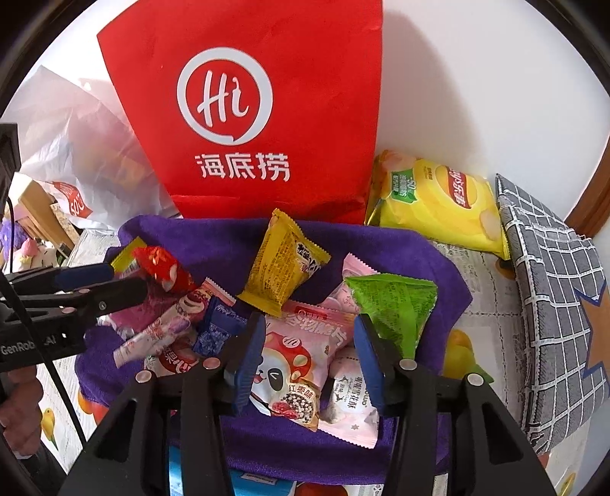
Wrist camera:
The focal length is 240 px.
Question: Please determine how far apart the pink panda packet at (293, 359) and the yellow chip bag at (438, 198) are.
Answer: 20.7 centimetres

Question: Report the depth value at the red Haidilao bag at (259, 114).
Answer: 14.3 centimetres

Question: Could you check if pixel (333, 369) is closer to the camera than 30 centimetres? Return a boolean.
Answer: true

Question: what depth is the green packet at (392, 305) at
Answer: 14.7 centimetres

